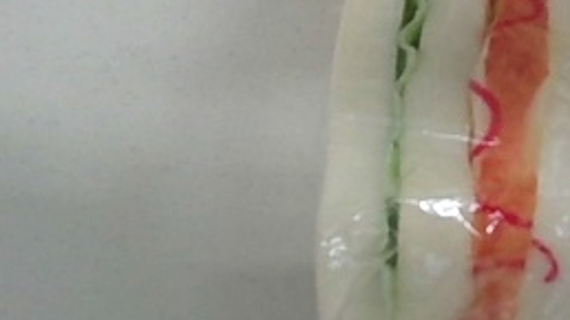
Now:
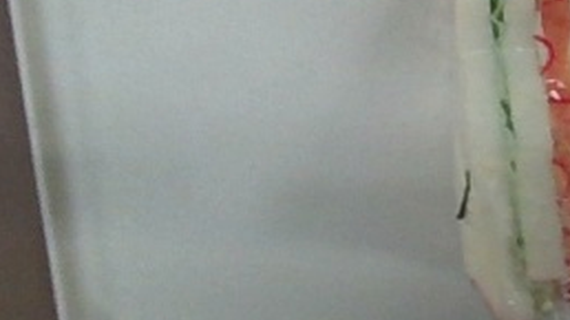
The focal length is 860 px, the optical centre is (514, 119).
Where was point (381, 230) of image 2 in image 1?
out of view
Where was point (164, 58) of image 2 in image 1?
out of view
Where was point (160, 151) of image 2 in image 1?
out of view
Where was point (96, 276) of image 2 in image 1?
out of view
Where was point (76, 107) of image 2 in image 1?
out of view
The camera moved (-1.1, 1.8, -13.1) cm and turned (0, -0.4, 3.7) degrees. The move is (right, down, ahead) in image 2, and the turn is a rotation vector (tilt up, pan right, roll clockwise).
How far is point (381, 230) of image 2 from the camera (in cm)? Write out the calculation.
In image 1: out of view, so can't triangulate
Depth by eye ≈ 35.7 cm
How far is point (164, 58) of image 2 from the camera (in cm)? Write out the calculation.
In image 1: out of view, so can't triangulate
Depth by eye ≈ 33.0 cm
